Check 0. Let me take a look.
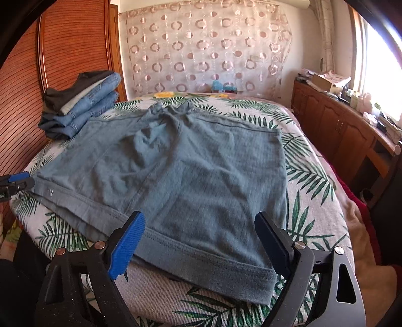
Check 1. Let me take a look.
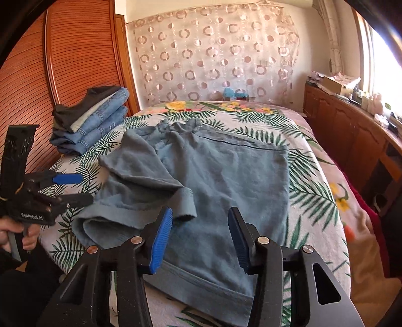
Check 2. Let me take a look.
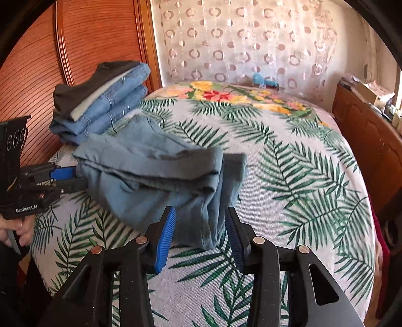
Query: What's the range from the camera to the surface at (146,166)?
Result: It's about 0.18 meters away.
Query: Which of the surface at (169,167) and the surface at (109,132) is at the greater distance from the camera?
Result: The more distant is the surface at (109,132).
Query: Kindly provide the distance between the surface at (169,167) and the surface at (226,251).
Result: roughly 0.11 meters
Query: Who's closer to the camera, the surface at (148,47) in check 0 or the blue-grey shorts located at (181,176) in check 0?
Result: That would be the blue-grey shorts located at (181,176) in check 0.
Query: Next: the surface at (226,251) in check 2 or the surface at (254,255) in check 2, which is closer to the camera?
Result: I'd say the surface at (254,255) in check 2.
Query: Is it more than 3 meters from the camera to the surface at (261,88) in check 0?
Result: No
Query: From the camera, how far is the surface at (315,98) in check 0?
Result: Roughly 1.16 meters from the viewpoint.
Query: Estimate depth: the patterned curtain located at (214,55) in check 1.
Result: That's 1.53 meters.
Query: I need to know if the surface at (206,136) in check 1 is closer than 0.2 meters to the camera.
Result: No
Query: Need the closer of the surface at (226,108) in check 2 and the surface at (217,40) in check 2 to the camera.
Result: the surface at (226,108) in check 2
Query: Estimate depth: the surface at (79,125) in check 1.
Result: About 0.31 meters from the camera.
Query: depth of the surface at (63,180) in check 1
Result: I'd estimate 0.15 meters.
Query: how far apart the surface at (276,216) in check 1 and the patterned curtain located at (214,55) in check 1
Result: That's roughly 2.02 meters.
